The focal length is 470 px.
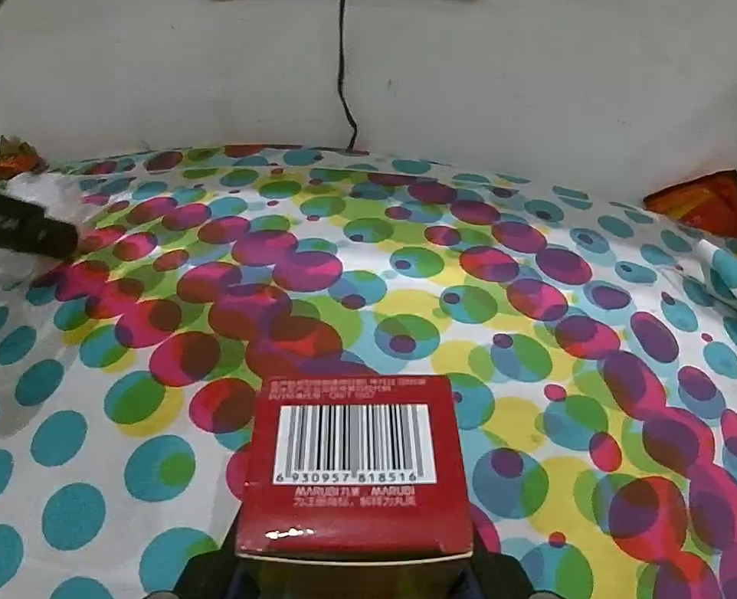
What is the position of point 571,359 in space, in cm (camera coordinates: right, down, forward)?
(8.0, 2.1, 17.2)

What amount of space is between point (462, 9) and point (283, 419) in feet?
0.851

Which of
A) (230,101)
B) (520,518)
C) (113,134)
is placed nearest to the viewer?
(520,518)

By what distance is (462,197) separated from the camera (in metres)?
0.270

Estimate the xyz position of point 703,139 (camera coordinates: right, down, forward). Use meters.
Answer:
(0.224, -0.121, 0.247)

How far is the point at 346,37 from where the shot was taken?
0.871 feet

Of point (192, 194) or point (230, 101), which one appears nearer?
point (192, 194)

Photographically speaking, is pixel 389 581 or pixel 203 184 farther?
pixel 203 184

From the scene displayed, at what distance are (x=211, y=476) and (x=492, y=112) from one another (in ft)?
0.862

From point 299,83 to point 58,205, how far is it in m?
0.170

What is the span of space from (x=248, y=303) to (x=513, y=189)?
0.596 ft

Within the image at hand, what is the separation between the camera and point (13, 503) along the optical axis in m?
0.115

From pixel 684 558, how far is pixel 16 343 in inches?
11.07

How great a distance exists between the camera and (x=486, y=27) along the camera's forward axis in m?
0.245

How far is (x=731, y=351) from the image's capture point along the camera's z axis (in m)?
0.182

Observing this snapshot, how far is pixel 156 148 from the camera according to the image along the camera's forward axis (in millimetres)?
335

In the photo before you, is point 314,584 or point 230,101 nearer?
point 314,584

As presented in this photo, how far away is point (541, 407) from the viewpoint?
6.06 inches

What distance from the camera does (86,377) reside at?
160 millimetres

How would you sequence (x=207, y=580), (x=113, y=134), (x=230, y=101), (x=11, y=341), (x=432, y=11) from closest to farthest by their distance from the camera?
(x=207, y=580)
(x=11, y=341)
(x=432, y=11)
(x=230, y=101)
(x=113, y=134)

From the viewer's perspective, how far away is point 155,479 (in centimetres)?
12.8

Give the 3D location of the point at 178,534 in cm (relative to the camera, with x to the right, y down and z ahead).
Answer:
(-5.5, 6.6, 11.5)

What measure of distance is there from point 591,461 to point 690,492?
42 mm
